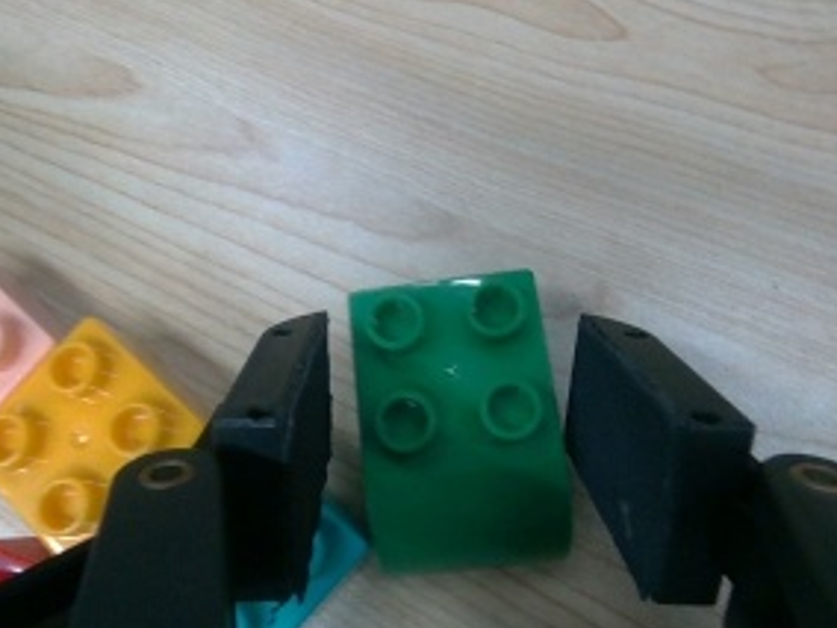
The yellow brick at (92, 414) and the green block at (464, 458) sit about 6.3 centimetres from each other.
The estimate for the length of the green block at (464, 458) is 4.6 centimetres.
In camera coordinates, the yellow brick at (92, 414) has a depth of 10.9 centimetres.
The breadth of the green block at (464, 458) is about 2.7 centimetres.
